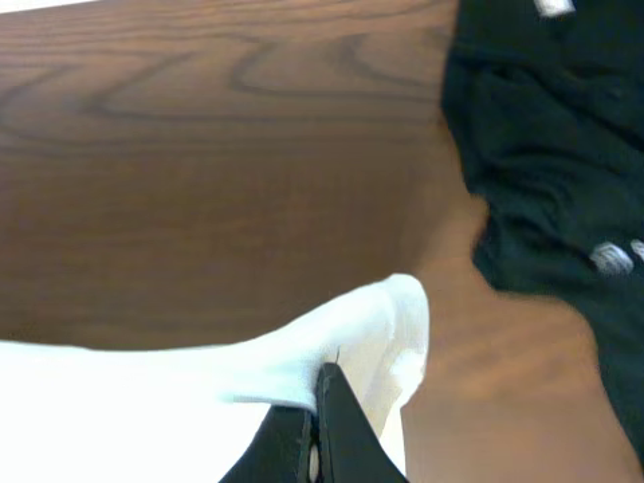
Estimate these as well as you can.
The distance between the lens and point x=364, y=157 is 35 centimeters.
From the viewpoint of this photo, point x=14, y=244 is 39 centimeters away.
The distance between the camera and point x=576, y=348 comes out to 31 centimeters.
From the camera's viewpoint, the farther of point x=505, y=342 and point x=152, y=145 is point x=152, y=145.
Looking through the camera, point x=228, y=286 is about 35 centimeters away.
